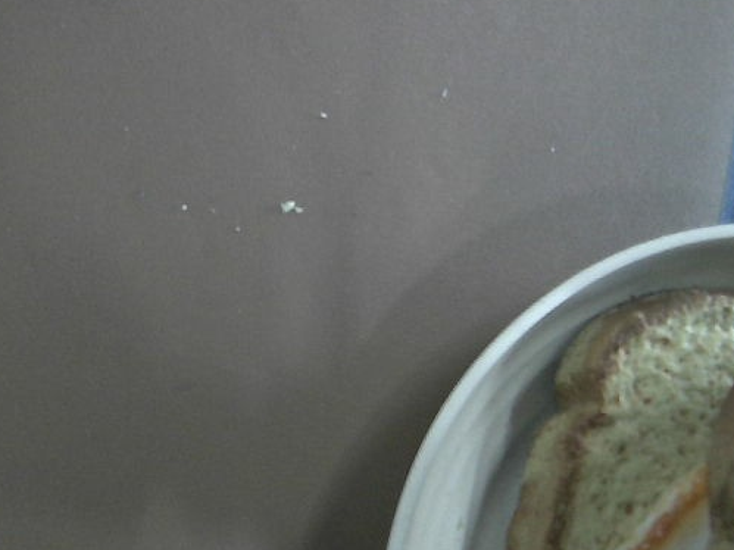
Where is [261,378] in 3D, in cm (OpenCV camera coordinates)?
(-2.5, 2.5, 16.3)

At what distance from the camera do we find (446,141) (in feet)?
0.575

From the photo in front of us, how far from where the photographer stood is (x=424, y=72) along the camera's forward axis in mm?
174

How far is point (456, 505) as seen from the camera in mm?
164

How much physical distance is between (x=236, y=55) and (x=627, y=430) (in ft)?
0.409

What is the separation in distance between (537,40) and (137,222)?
11.3cm

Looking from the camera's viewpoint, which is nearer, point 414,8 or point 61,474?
point 61,474

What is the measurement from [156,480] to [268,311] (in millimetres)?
47

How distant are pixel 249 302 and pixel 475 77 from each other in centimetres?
8.2

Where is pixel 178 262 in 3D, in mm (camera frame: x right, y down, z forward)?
(-44, -3, 159)

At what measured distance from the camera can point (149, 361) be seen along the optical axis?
0.515 feet

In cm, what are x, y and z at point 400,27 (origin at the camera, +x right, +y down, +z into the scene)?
(0.8, -6.2, 17.3)

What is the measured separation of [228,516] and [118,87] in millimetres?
104

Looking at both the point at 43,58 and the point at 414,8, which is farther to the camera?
the point at 414,8

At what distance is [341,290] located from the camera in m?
0.168

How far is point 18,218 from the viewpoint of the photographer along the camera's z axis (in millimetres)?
151

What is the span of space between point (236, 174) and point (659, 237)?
114mm

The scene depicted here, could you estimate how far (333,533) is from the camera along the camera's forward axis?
0.545 feet

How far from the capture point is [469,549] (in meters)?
0.165

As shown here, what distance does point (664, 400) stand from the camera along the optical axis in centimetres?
15.5
